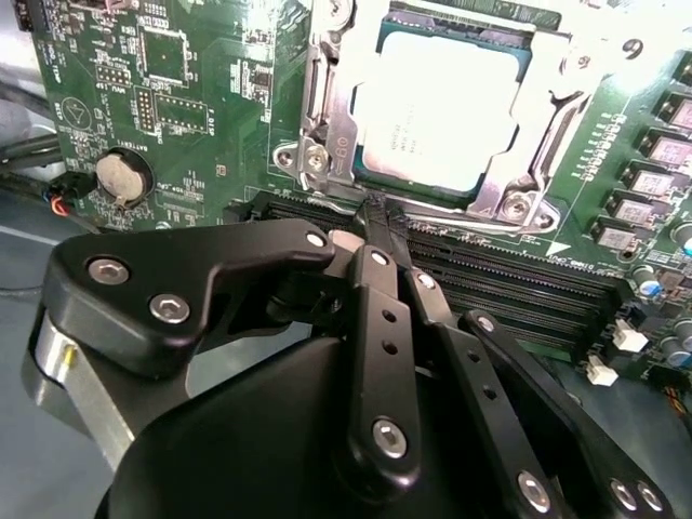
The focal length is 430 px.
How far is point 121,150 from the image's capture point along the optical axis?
167 mm

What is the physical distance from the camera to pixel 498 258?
0.525ft

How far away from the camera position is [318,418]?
0.226 ft

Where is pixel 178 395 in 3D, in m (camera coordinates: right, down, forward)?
(-0.027, 0.022, 0.069)

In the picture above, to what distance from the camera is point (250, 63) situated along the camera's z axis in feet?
0.46

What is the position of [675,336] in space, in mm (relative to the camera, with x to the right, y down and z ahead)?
(127, 31, 163)

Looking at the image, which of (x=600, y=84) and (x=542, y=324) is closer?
(x=600, y=84)

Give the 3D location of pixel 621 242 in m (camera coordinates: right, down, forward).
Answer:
(0.092, -0.005, 0.141)

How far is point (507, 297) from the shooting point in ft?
0.55

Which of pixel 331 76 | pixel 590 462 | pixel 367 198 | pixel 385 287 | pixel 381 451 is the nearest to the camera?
pixel 381 451

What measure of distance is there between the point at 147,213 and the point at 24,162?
0.214 ft

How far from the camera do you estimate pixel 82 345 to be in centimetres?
6.9

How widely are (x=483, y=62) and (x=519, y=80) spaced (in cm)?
1.2

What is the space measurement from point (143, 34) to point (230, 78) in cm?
3.2

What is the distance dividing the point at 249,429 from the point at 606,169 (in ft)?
0.43

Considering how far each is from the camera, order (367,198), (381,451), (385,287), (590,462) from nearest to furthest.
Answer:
(381,451) < (590,462) < (385,287) < (367,198)

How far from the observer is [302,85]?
14.0cm

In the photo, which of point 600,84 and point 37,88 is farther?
point 37,88

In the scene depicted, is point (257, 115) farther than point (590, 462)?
Yes

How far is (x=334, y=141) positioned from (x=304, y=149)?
12 millimetres

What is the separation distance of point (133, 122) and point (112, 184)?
28mm

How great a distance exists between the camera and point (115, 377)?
67 mm

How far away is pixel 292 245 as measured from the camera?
0.10 m
